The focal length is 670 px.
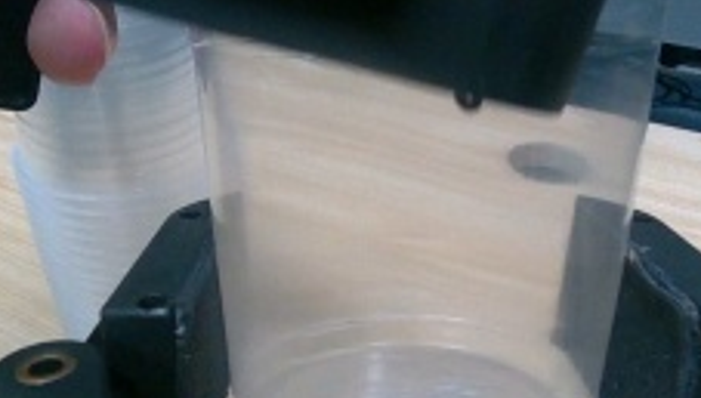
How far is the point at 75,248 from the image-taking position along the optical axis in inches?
8.24

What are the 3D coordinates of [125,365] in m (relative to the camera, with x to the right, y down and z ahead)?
(-0.024, 0.018, 0.072)

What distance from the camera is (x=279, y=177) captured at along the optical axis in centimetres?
7.2

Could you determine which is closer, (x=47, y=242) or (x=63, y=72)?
(x=63, y=72)

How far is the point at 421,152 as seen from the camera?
6.7cm

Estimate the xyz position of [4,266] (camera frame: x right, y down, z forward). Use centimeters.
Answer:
(-16.0, 3.1, 30.6)

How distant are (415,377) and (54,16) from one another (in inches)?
3.29

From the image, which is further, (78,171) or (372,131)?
(78,171)

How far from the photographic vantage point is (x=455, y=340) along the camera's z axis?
7.2cm

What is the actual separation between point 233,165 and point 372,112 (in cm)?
1.8

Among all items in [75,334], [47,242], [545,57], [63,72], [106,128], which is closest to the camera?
[545,57]

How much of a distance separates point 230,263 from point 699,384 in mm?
54

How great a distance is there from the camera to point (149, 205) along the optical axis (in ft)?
0.66

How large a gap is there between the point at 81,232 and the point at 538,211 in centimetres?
17.0

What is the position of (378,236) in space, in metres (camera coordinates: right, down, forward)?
(0.003, 0.004, 0.070)

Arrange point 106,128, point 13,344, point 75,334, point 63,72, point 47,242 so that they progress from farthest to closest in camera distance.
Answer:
point 13,344 → point 75,334 → point 47,242 → point 106,128 → point 63,72

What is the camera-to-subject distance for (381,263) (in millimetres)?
71

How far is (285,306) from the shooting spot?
2.94 inches

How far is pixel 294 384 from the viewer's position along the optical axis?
0.08 meters

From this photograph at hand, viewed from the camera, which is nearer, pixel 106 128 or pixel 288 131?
pixel 288 131

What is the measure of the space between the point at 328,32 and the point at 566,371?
0.160ft

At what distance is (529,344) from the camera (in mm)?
73

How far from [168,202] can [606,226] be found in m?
0.15
